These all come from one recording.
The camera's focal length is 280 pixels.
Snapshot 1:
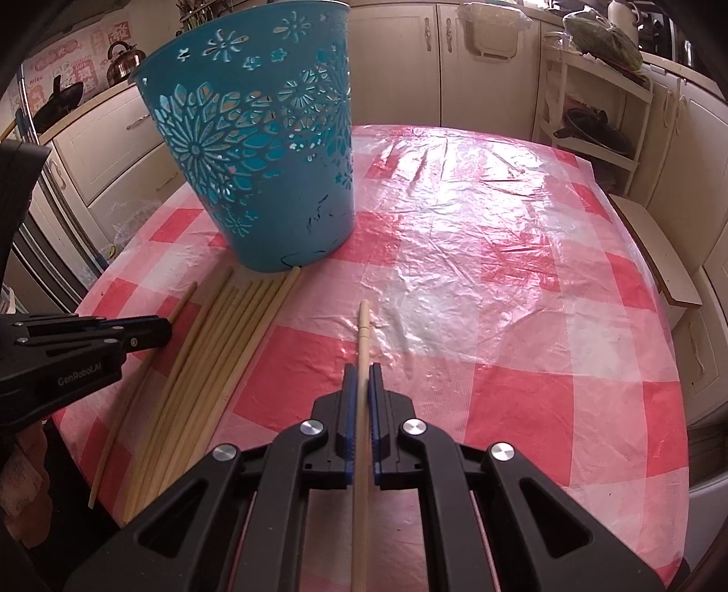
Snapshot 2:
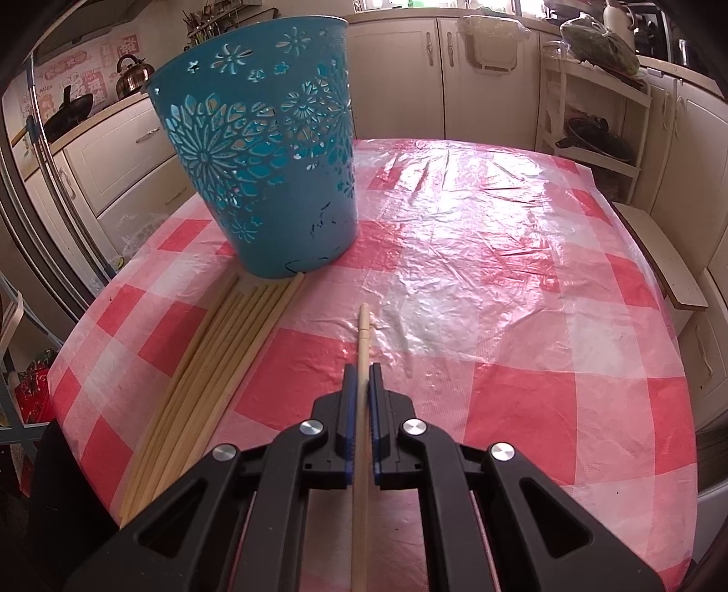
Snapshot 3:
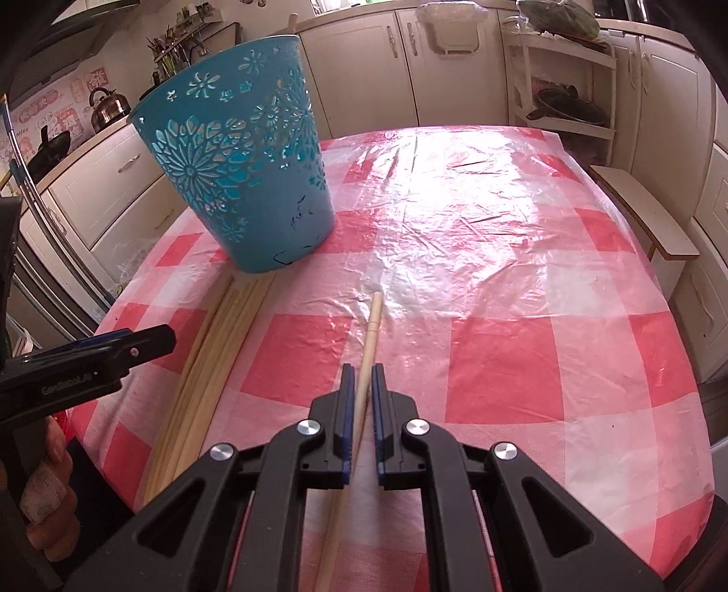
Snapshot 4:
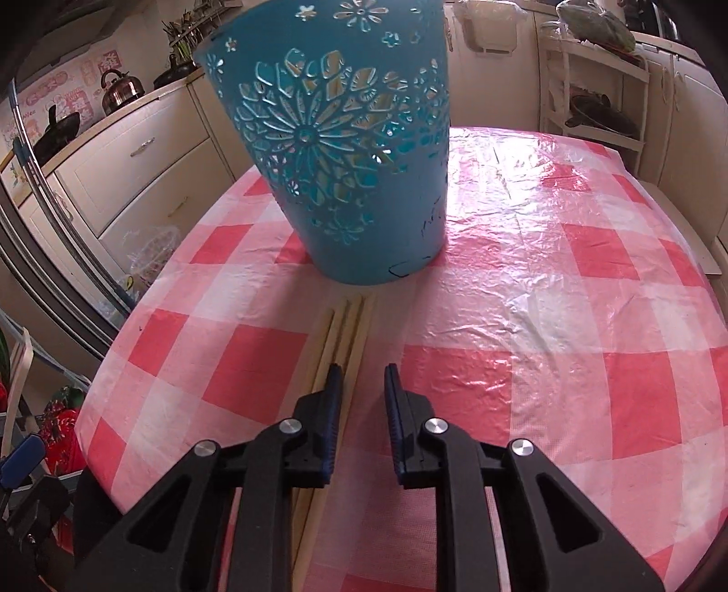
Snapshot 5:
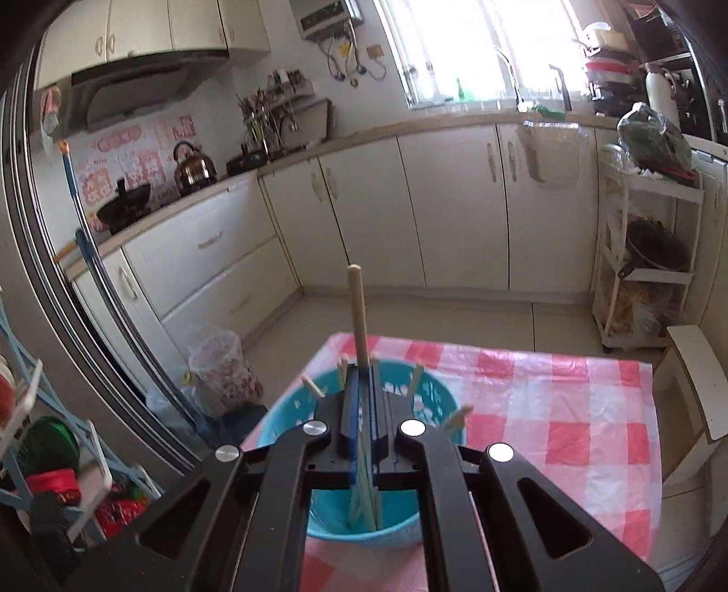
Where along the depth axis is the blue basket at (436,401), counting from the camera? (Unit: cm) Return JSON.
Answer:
{"result_cm": 18.0}
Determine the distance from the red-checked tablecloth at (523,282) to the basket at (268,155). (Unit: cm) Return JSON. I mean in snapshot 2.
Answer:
{"result_cm": 16.5}
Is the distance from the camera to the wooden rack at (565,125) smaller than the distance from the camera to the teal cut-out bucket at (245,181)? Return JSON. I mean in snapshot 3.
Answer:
{"result": false}
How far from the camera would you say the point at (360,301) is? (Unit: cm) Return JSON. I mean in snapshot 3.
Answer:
{"result_cm": 16.7}
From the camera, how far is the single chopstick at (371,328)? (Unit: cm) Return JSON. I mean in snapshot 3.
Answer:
{"result_cm": 15.1}
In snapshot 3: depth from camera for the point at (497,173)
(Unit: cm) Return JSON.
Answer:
{"result_cm": 22.8}
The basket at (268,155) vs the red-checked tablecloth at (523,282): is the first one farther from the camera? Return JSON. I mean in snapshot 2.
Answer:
{"result": false}
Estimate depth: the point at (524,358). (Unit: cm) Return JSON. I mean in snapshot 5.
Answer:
{"result_cm": 34.6}
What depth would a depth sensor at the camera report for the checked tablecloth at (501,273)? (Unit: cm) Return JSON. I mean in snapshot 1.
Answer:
{"result_cm": 16.0}
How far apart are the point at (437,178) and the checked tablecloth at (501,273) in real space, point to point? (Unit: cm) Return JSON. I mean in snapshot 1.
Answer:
{"result_cm": 12.7}
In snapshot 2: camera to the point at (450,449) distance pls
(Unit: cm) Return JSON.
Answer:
{"result_cm": 6.9}
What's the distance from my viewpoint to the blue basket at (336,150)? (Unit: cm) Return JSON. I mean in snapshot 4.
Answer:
{"result_cm": 10.0}
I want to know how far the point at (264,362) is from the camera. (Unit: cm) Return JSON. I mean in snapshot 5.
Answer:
{"result_cm": 121.3}
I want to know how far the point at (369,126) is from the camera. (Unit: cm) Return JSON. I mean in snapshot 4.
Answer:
{"result_cm": 9.3}
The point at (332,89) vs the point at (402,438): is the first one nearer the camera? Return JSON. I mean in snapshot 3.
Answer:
{"result": false}
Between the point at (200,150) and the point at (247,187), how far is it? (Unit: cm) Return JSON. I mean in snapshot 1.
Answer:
{"result_cm": 3.4}
